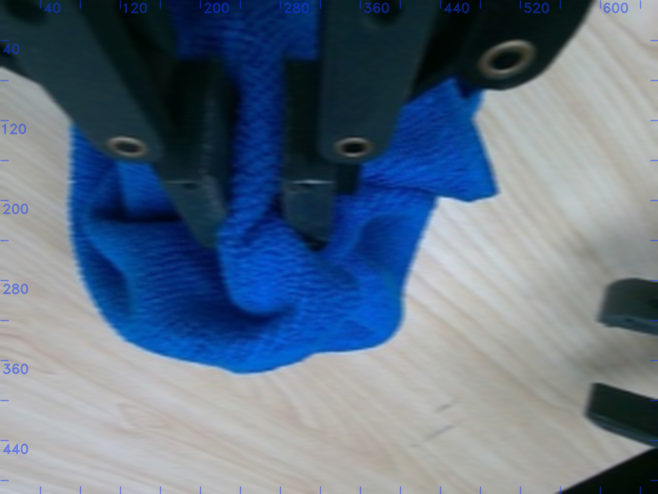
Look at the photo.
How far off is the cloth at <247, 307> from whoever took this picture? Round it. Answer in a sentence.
The distance between the lens and the cloth at <247, 307> is 4 inches.
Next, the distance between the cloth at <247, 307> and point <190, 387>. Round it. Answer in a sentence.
The straight-line distance between the cloth at <247, 307> and point <190, 387> is 6 inches.
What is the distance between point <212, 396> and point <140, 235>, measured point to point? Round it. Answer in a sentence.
The real-world distance between point <212, 396> and point <140, 235> is approximately 6 inches.
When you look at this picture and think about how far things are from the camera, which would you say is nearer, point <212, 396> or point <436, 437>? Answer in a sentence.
The nearer to the camera, of point <212, 396> and point <436, 437>, is point <212, 396>.
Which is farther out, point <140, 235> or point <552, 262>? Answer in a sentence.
Depth comparison of point <140, 235> and point <552, 262>: the farther is point <552, 262>.
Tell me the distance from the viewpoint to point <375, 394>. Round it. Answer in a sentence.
Point <375, 394> sits 10 inches from the camera.
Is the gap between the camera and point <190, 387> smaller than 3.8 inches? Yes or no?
no
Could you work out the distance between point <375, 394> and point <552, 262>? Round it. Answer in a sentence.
Point <375, 394> and point <552, 262> sit about 5 inches from each other.
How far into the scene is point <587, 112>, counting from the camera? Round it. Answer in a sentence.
Looking through the camera, point <587, 112> is about 7 inches away.
